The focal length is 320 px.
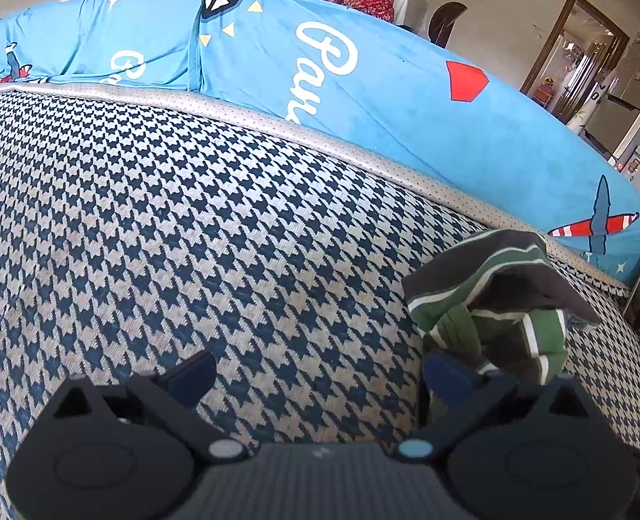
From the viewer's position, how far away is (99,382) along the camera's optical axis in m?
0.155

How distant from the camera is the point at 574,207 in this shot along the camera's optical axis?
36.2cm

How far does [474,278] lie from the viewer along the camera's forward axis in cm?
21.2

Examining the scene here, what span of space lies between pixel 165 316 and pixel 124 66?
0.408 meters

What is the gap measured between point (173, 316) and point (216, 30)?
0.356m

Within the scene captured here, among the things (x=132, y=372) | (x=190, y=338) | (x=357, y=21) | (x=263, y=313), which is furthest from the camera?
(x=357, y=21)

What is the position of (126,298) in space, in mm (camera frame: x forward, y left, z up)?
(197, 136, -26)

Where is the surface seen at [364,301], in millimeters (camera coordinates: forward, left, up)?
(246, -35, -32)

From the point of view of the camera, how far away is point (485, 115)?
1.102ft

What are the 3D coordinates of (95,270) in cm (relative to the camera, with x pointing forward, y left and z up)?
(20.2, 17.2, -0.5)

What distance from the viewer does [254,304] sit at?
221 mm

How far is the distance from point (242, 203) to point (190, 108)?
0.189 metres

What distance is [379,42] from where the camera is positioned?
316 mm

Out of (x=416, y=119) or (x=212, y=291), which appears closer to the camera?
(x=212, y=291)

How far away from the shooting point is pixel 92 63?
346 millimetres

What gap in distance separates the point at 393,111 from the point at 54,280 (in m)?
0.390

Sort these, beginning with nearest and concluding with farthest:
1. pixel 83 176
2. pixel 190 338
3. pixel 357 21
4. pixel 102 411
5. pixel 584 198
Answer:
pixel 102 411, pixel 190 338, pixel 83 176, pixel 357 21, pixel 584 198

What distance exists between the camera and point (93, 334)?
17.3 cm

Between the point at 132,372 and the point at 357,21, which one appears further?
the point at 357,21

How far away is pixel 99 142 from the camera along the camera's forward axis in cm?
28.6

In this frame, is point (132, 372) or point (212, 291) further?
point (212, 291)

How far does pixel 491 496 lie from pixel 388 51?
40.7 cm

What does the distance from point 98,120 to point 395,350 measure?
16.86 inches
